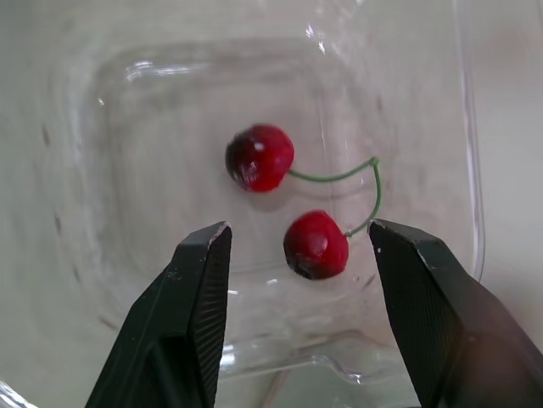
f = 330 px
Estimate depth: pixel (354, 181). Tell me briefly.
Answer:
The scene depth at pixel (354, 181) is 17.4cm.
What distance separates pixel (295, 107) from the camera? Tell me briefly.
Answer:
The z-distance from the camera to pixel (295, 107) is 17.0cm.
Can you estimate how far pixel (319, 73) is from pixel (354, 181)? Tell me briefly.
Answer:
A string stretched from pixel (354, 181) to pixel (319, 73) would measure 5.9cm.
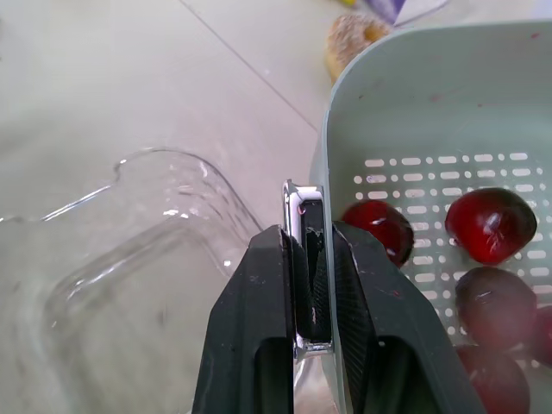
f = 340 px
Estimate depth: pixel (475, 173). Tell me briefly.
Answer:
The scene depth at pixel (475, 173) is 15.2cm.
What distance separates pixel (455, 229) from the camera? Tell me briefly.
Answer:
The z-distance from the camera to pixel (455, 229) is 13.8cm.
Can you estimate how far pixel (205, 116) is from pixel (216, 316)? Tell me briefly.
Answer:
A string stretched from pixel (216, 316) to pixel (205, 116) would measure 25.6cm.
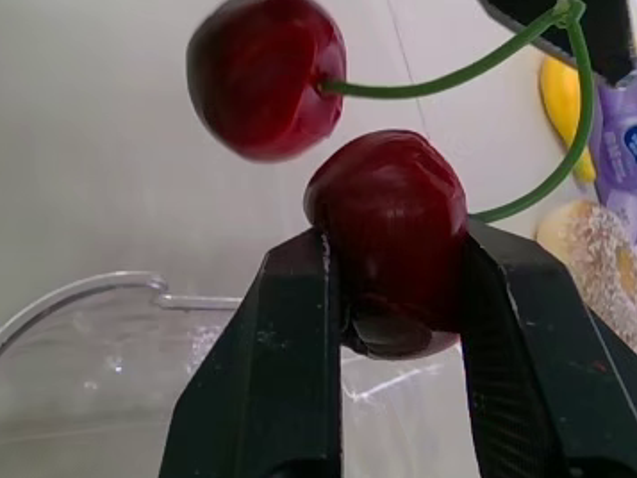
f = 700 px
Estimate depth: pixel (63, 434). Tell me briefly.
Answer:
The scene depth at pixel (63, 434) is 19.7cm.
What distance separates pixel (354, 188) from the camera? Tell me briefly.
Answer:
The z-distance from the camera to pixel (354, 188) is 9.2cm.
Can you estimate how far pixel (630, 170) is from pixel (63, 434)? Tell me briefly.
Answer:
A string stretched from pixel (63, 434) to pixel (630, 170) would measure 37.4cm.
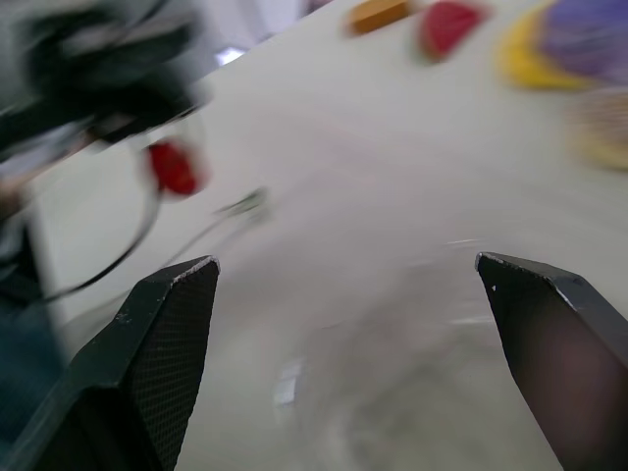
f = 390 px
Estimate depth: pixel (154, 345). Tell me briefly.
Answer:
The scene depth at pixel (154, 345) is 6.3cm.
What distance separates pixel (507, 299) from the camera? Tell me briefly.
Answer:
The z-distance from the camera to pixel (507, 299) is 8.7cm.
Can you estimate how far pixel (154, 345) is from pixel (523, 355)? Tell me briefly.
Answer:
A string stretched from pixel (523, 355) to pixel (154, 345) would measure 7.3cm.
